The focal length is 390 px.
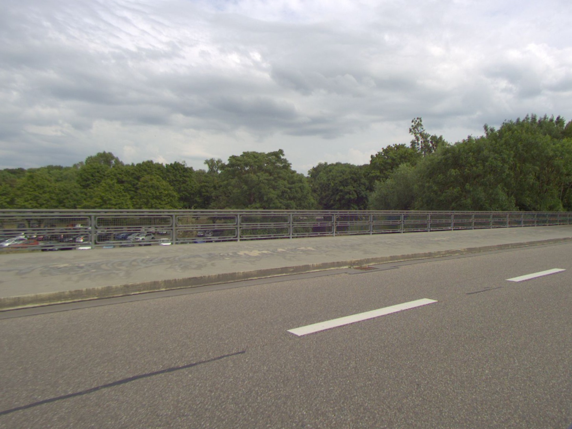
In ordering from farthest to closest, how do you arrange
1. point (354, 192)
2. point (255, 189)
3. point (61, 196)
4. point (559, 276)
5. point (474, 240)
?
1. point (61, 196)
2. point (354, 192)
3. point (255, 189)
4. point (474, 240)
5. point (559, 276)

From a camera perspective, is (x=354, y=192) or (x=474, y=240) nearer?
(x=474, y=240)

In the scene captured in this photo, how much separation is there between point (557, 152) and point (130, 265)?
3140 centimetres

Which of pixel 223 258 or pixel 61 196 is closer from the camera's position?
pixel 223 258

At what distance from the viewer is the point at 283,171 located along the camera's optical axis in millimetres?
62012

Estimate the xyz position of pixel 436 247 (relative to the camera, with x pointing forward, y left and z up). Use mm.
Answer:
(13109, -5056, -1070)

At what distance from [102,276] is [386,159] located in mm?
71877

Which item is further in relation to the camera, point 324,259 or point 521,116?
point 521,116

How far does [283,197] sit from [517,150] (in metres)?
36.8

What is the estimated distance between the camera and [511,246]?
1552 centimetres

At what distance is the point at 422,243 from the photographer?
1400 centimetres

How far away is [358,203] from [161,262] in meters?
69.6

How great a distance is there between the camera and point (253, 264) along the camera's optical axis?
29.3ft

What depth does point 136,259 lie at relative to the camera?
9.23 m

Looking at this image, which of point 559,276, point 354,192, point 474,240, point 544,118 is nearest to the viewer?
point 559,276

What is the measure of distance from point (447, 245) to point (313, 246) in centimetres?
514

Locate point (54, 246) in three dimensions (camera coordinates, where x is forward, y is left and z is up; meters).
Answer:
(10.06, 5.90, -0.78)

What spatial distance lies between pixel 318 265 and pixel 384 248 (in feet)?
12.5

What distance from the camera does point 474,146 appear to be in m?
29.3

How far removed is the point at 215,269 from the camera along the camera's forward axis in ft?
27.2

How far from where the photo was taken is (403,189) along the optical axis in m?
46.5

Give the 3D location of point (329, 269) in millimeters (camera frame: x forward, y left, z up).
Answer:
(9515, -1050, -1293)

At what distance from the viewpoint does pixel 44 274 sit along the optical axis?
7.40 meters
